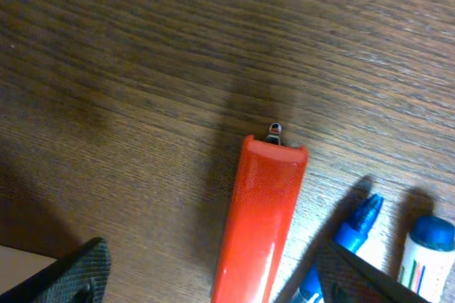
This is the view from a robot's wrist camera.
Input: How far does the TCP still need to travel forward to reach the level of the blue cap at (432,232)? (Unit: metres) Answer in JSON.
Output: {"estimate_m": 0.012}
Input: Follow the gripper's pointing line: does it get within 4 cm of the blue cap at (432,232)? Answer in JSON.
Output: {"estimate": false}
